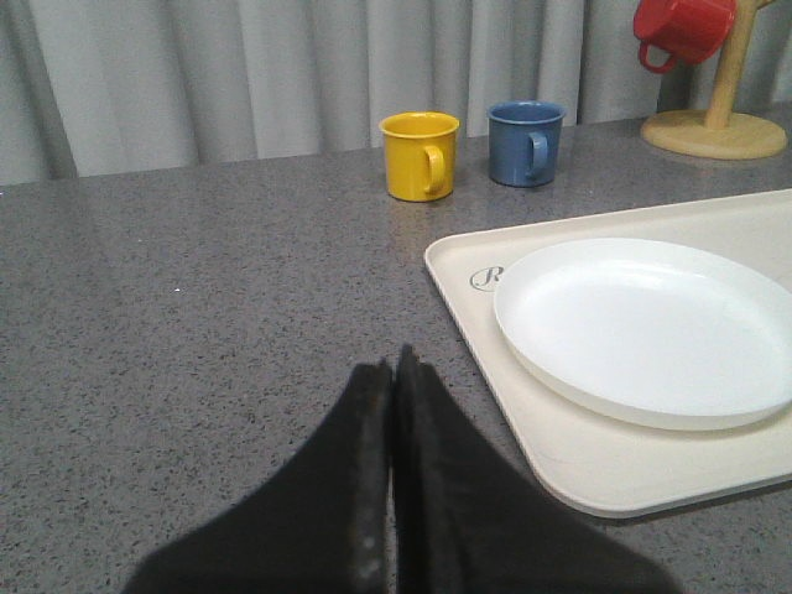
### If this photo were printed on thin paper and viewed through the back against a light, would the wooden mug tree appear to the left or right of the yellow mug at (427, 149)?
left

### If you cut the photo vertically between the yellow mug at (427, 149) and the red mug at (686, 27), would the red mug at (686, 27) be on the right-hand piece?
yes

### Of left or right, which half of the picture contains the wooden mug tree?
right

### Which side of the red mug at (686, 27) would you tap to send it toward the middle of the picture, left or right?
right

